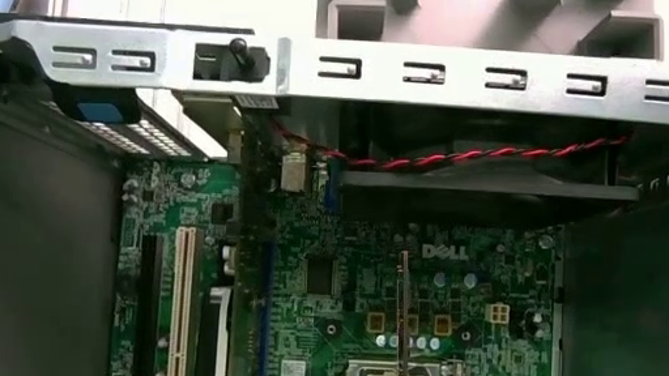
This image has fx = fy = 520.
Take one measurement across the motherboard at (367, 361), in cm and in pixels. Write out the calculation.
Real size ≈ 24.3 cm
Endpoints: (111, 348), (550, 371)
Apparent size = √((550 - 111)² + (371 - 348)²) = 440 px
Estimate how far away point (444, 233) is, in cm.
29.3
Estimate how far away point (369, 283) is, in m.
0.290
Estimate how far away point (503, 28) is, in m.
0.310
